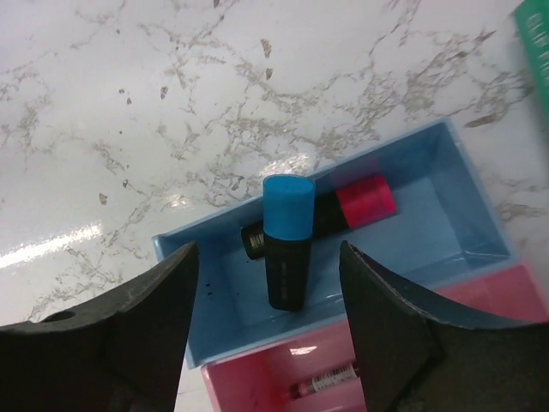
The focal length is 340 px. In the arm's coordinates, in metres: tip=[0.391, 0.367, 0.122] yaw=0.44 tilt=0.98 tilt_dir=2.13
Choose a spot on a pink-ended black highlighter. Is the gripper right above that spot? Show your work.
Pink-ended black highlighter: pixel (363, 202)
Going straight down, the gripper lands at: (281, 251)
Offset right in the picture ~ 0.048 m
Offset up in the picture ~ 0.029 m
Picture right, in the arm's axes = (cos(yaw), sin(yaw)) = (cos(0.44), sin(0.44)) = (0.905, 0.426)
Picture up, in the arm's axes = (-sin(yaw), cos(yaw)) = (-0.426, 0.905)
Move = offset right * picture right + offset up * picture up = 0.048 * (0.905, 0.426) + 0.029 * (-0.426, 0.905) = (0.031, 0.047) m
New position = tip + move = (0.391, 0.367) + (0.031, 0.047) = (0.422, 0.414) m
Length of the move = sqrt(0.031**2 + 0.047**2) = 0.056 m
Lined up (within 0.02 m)? 0.056 >= 0.02, so no
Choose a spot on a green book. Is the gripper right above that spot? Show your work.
Green book: pixel (534, 47)
Going straight down, the gripper lands at: (281, 251)
Offset right in the picture ~ 0.141 m
Offset up in the picture ~ 0.110 m
Picture right, in the arm's axes = (cos(yaw), sin(yaw)) = (cos(0.44), sin(0.44)) = (0.905, 0.426)
Picture up, in the arm's axes = (-sin(yaw), cos(yaw)) = (-0.426, 0.905)
Move = offset right * picture right + offset up * picture up = 0.141 * (0.905, 0.426) + 0.110 * (-0.426, 0.905) = (0.081, 0.160) m
New position = tip + move = (0.391, 0.367) + (0.081, 0.160) = (0.472, 0.527) m
Length of the move = sqrt(0.081**2 + 0.160**2) = 0.179 m
Lined up (within 0.02 m)? 0.179 >= 0.02, so no
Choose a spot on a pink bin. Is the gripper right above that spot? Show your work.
Pink bin: pixel (249, 382)
Going straight down, the gripper lands at: (281, 251)
Offset right in the picture ~ -0.025 m
Offset up in the picture ~ -0.082 m
Picture right, in the arm's axes = (cos(yaw), sin(yaw)) = (cos(0.44), sin(0.44)) = (0.905, 0.426)
Picture up, in the arm's axes = (-sin(yaw), cos(yaw)) = (-0.426, 0.905)
Move = offset right * picture right + offset up * picture up = -0.025 * (0.905, 0.426) + (-0.082) * (-0.426, 0.905) = (0.012, -0.085) m
New position = tip + move = (0.391, 0.367) + (0.012, -0.085) = (0.403, 0.282) m
Length of the move = sqrt(0.012**2 + (-0.085)**2) = 0.086 m
Lined up (within 0.02 m)? 0.086 >= 0.02, so no
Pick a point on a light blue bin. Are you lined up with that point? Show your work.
Light blue bin: pixel (444, 238)
Going straight down, the gripper lands at: (281, 251)
Offset right in the picture ~ 0.101 m
Offset up in the picture ~ 0.006 m
Picture right, in the arm's axes = (cos(yaw), sin(yaw)) = (cos(0.44), sin(0.44)) = (0.905, 0.426)
Picture up, in the arm's axes = (-sin(yaw), cos(yaw)) = (-0.426, 0.905)
Move = offset right * picture right + offset up * picture up = 0.101 * (0.905, 0.426) + 0.006 * (-0.426, 0.905) = (0.089, 0.048) m
New position = tip + move = (0.391, 0.367) + (0.089, 0.048) = (0.480, 0.415) m
Length of the move = sqrt(0.089**2 + 0.048**2) = 0.101 m
Lined up (within 0.02 m)? 0.101 >= 0.02, so no
